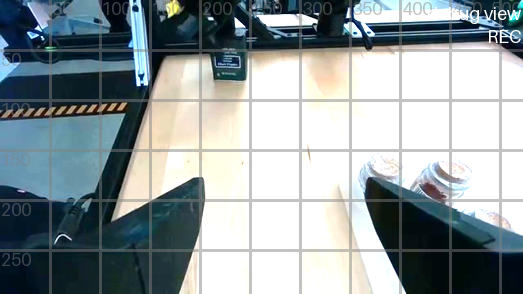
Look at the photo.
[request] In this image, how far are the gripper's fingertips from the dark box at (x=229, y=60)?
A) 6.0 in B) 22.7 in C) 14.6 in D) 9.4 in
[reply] C)
